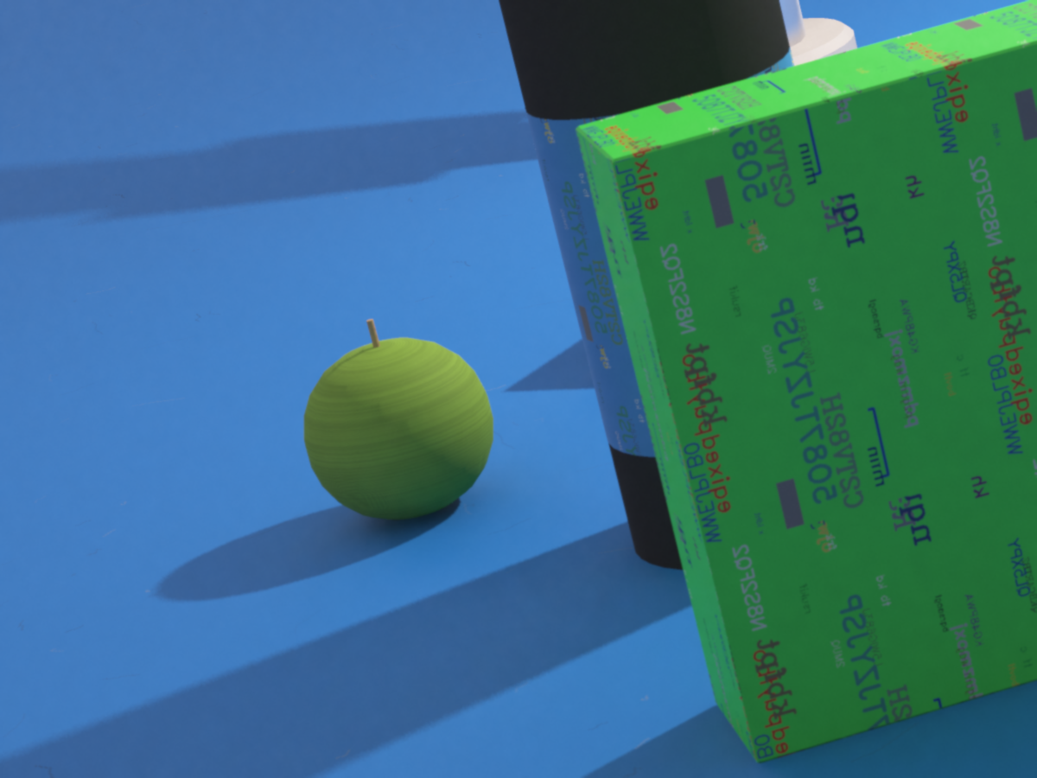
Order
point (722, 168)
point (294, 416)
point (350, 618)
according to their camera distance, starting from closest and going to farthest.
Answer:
point (722, 168), point (350, 618), point (294, 416)

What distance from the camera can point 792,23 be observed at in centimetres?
174.3

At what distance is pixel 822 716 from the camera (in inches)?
39.84

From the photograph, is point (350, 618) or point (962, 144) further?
point (350, 618)

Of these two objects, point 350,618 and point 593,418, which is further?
point 593,418

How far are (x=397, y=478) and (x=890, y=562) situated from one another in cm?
30.4

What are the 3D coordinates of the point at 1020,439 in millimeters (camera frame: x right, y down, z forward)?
(140, 14, 1002)

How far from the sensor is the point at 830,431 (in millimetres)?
992

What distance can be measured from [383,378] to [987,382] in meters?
0.33

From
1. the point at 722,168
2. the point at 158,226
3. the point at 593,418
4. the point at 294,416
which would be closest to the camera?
the point at 722,168

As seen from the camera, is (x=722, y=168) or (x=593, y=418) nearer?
(x=722, y=168)

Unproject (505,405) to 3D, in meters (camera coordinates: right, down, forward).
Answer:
(-0.005, 0.007, 1.408)

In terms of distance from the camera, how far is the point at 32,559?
1365 millimetres

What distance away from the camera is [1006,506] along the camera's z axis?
3.301 ft

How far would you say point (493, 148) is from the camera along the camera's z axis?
185.2 cm

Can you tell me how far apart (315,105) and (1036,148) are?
1.12 metres

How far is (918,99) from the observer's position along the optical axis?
97.3cm

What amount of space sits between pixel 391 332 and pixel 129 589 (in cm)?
28.3

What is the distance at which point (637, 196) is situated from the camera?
966 mm

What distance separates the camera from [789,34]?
1.74 meters

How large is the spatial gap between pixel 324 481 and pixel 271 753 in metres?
0.19

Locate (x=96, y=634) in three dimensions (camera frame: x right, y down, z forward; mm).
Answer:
(-148, 86, 1262)

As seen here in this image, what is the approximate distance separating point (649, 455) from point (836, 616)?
176 mm
